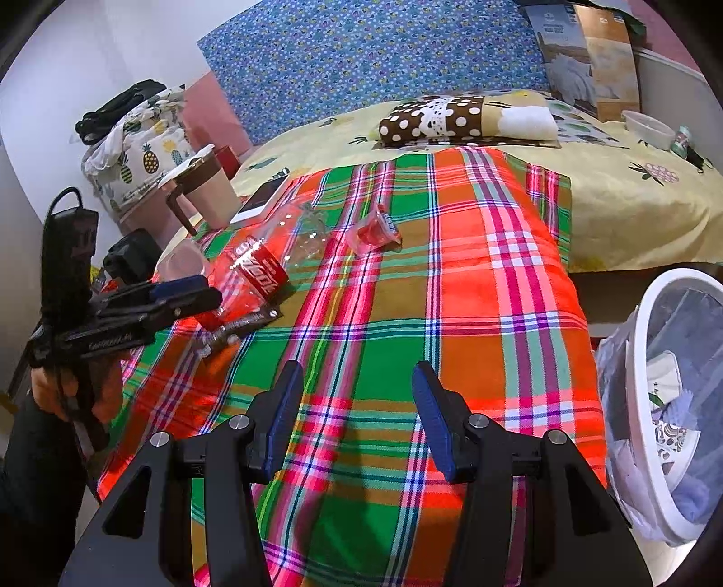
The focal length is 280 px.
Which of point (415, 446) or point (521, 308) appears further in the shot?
point (521, 308)

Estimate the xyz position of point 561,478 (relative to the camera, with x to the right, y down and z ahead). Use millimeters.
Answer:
(55, 47, 46)

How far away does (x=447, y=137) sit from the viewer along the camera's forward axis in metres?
0.59

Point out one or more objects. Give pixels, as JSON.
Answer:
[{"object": "white bin", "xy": [651, 407]}]

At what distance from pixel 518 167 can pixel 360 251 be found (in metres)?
0.35

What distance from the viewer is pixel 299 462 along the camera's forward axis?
0.15m

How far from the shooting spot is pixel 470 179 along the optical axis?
0.28 metres

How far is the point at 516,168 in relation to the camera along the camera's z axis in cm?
37.2

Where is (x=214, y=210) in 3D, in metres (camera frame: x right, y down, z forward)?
(-0.243, -0.157, 0.425)

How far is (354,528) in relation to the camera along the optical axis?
0.360 ft

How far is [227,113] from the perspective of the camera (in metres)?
1.20

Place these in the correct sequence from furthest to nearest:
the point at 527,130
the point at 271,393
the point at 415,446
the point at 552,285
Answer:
the point at 527,130, the point at 552,285, the point at 415,446, the point at 271,393

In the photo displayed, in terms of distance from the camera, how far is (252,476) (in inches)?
2.47

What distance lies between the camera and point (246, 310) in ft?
0.86

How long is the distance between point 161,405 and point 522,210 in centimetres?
40.4

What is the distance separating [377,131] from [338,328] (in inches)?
26.37

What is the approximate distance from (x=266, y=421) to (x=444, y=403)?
0.06m

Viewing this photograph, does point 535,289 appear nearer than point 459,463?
No
